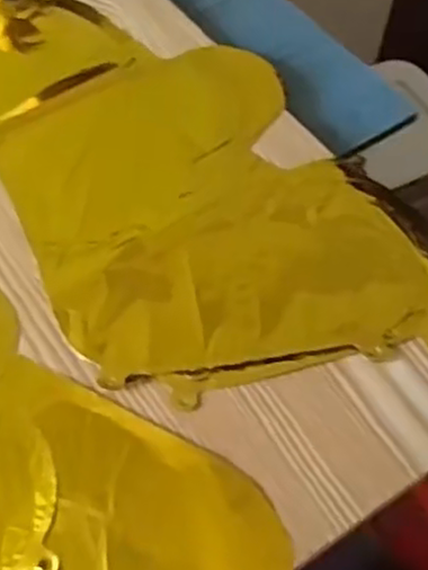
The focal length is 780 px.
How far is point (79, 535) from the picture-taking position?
15.94 inches

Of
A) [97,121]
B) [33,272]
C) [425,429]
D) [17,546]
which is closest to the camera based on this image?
[17,546]

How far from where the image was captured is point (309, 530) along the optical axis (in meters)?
0.41

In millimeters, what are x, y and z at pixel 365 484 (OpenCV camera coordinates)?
(79, 104, 427)

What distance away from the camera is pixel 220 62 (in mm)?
603

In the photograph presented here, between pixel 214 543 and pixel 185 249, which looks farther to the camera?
pixel 185 249

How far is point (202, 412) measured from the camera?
0.45 meters

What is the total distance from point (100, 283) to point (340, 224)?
16.0 cm

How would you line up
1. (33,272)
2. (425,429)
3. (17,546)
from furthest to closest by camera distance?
(33,272), (425,429), (17,546)

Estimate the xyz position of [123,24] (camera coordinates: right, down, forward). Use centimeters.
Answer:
(-7.5, -21.5, 62.6)

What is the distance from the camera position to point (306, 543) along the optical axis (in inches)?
16.11

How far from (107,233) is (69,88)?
0.490 ft

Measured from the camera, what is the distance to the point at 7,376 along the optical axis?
454 mm

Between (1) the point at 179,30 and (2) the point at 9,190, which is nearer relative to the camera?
(2) the point at 9,190

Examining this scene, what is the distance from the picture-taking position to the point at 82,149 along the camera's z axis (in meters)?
0.55

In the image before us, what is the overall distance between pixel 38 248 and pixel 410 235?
242 mm

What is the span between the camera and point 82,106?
0.58m

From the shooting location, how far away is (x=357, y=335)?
18.69 inches

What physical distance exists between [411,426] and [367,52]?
1.38 m

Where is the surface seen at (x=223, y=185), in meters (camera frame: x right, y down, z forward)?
(0.006, -0.069, 0.532)

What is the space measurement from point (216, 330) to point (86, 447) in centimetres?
10.5

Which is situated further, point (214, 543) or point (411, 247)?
point (411, 247)

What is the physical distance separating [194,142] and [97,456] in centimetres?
24.1
